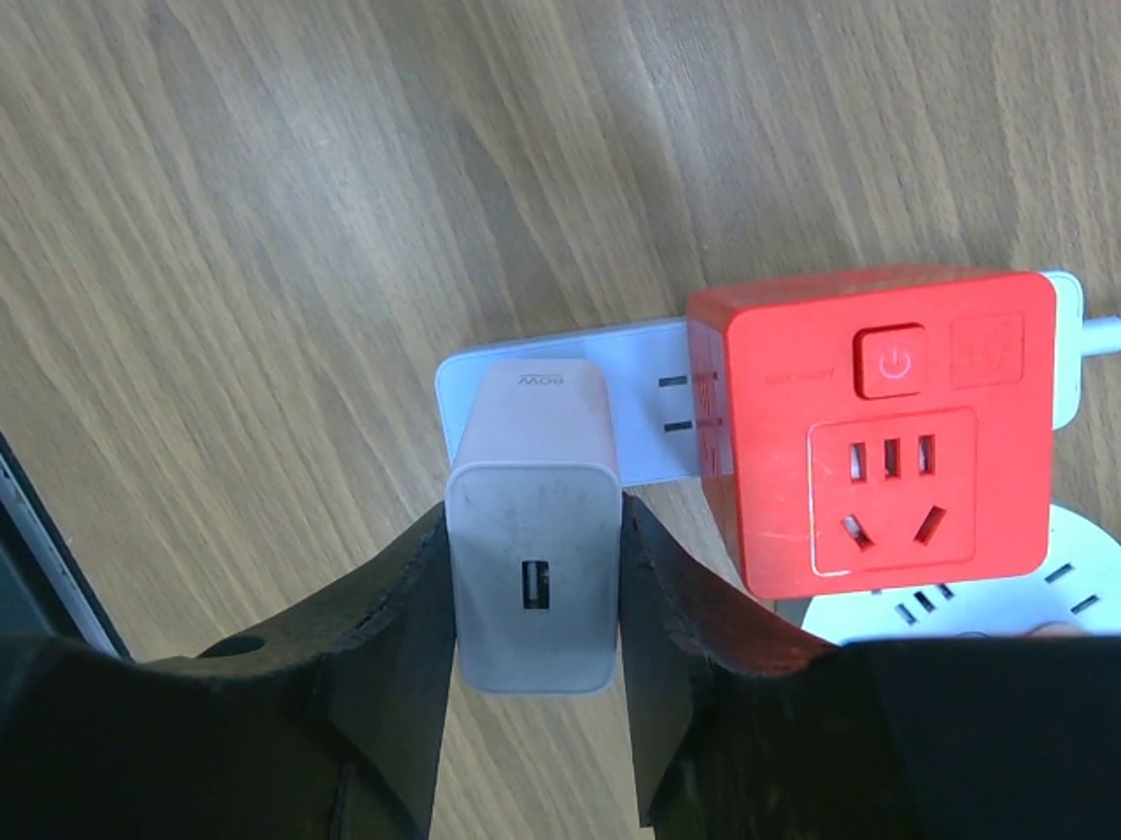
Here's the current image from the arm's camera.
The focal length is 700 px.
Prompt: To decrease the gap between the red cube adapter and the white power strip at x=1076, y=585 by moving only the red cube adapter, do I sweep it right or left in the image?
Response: right

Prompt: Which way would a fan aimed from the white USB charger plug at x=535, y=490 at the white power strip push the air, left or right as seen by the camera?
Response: right

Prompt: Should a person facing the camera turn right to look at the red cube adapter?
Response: no

